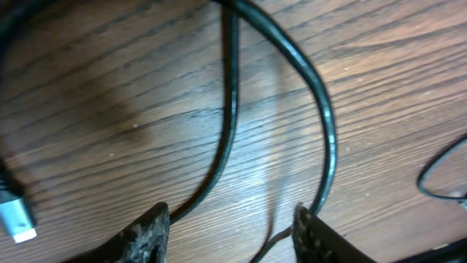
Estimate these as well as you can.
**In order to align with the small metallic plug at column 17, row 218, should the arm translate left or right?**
left

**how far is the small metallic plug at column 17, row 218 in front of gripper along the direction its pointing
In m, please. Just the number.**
0.007

